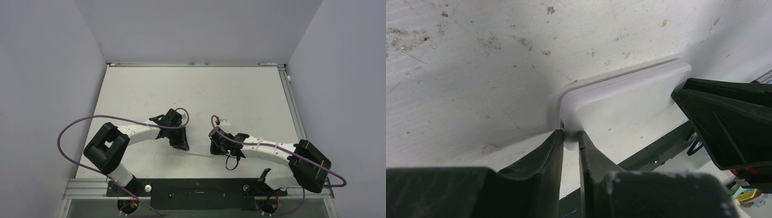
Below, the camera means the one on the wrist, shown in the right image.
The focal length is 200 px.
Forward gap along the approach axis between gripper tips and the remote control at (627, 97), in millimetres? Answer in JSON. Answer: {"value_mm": 23}
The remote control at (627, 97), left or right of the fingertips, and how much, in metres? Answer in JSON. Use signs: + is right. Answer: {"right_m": 0.043}
